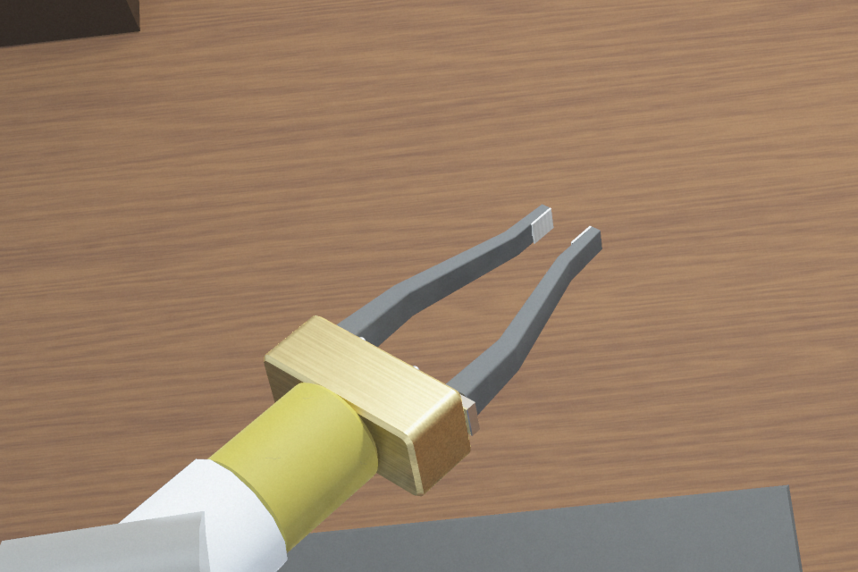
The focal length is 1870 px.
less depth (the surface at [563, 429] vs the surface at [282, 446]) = The surface at [282, 446].
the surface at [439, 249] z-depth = 2.07 m.
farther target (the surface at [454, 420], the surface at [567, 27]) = The surface at [567, 27].
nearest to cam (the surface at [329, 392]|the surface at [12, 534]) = The surface at [329, 392].
